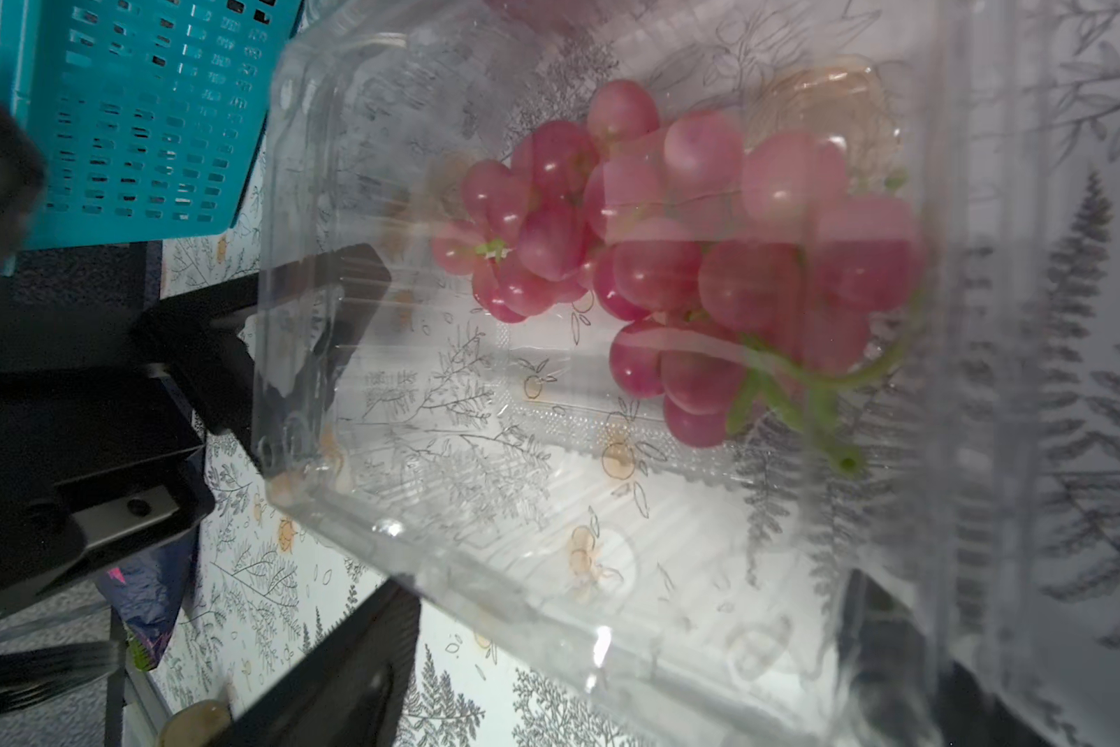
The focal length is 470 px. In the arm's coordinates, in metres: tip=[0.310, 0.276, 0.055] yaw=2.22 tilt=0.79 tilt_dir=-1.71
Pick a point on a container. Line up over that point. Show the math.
Container: at (652, 562)
Going straight down, the gripper lands at: (713, 536)
Offset right in the picture ≈ -0.020 m
Offset up in the picture ≈ -0.011 m
Picture right, in the arm's axes = (cos(yaw), sin(yaw)) = (cos(2.22), sin(2.22)) = (-0.605, 0.797)
Picture up, in the arm's axes = (-sin(yaw), cos(yaw)) = (-0.797, -0.605)
Move = offset right · picture right + offset up · picture up = -0.020 · (-0.605, 0.797) + (-0.011) · (-0.797, -0.605) = (0.021, -0.009) m
Goal = tip + move = (0.310, 0.276) + (0.021, -0.009) = (0.331, 0.267) m
Length of the move = √(0.021² + (-0.009)²) = 0.023 m
Already lined up (within 0.02 m)? 0.023 ≥ 0.02, so no
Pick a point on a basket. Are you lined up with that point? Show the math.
Basket: at (149, 3)
Going straight down, the gripper lands at: (713, 536)
Offset right in the picture ≈ -0.280 m
Offset up in the picture ≈ 0.217 m
Picture right, in the arm's axes = (cos(yaw), sin(yaw)) = (cos(2.22), sin(2.22)) = (-0.605, 0.797)
Picture up, in the arm's axes = (-sin(yaw), cos(yaw)) = (-0.797, -0.605)
Move = offset right · picture right + offset up · picture up = -0.280 · (-0.605, 0.797) + 0.217 · (-0.797, -0.605) = (-0.004, -0.354) m
Goal = tip + move = (0.310, 0.276) + (-0.004, -0.354) = (0.306, -0.078) m
Length of the move = √((-0.004)² + (-0.354)²) = 0.354 m
Lined up (within 0.02 m)? 0.354 ≥ 0.02, so no
